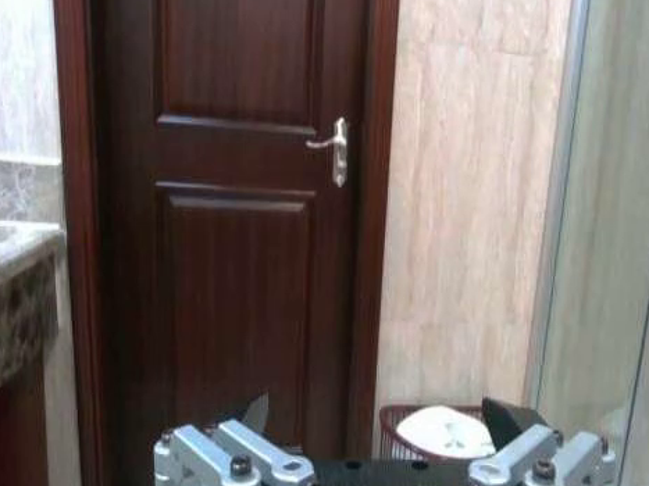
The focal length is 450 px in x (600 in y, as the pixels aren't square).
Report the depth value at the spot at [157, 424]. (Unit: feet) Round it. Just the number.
5
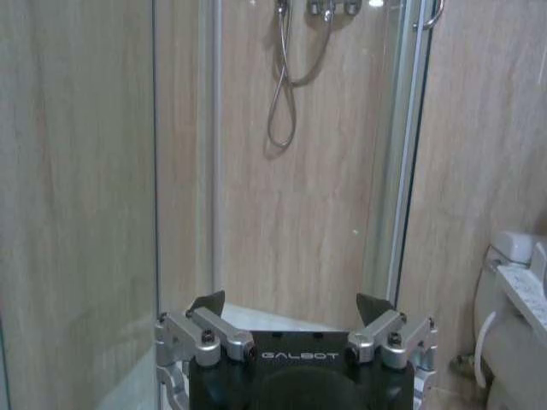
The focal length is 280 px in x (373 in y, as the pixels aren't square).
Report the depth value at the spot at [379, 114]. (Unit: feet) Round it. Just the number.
4
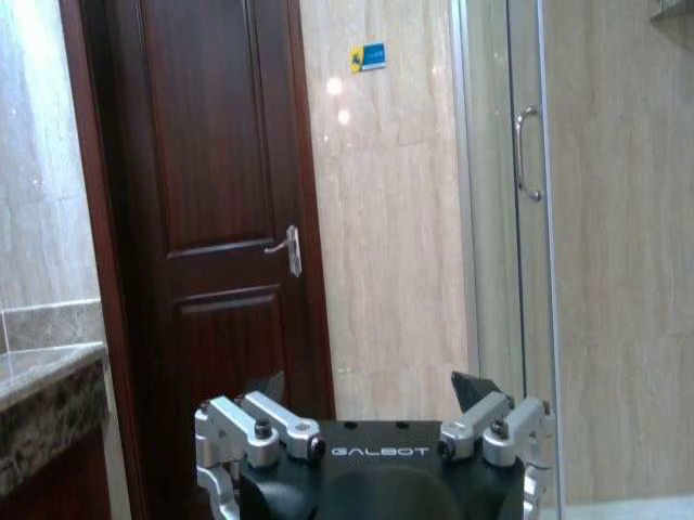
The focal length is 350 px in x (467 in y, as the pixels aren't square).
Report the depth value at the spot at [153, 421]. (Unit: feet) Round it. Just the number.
5
